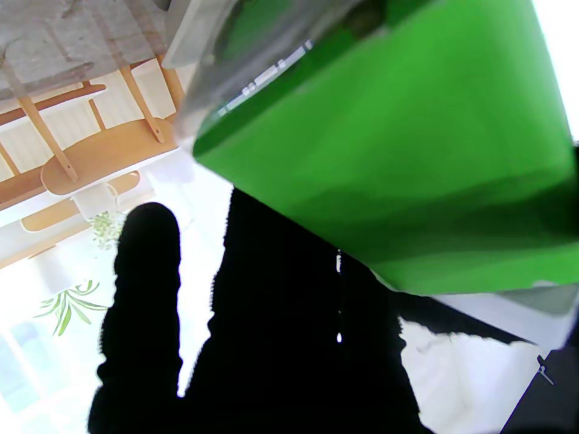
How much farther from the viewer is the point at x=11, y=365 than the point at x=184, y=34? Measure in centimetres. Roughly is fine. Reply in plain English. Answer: 13 cm.
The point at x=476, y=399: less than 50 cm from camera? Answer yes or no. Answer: no
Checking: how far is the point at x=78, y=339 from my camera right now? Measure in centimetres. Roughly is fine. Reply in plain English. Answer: I'd estimate 42 cm.
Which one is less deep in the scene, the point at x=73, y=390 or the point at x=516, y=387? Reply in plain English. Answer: The point at x=73, y=390 is nearer the lens.
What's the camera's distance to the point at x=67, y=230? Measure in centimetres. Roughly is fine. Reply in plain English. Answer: It's 42 cm away.
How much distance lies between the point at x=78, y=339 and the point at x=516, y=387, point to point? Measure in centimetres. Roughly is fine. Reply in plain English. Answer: That's roughly 93 cm.
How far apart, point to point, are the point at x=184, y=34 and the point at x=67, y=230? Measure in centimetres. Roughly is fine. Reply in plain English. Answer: They're about 30 cm apart.
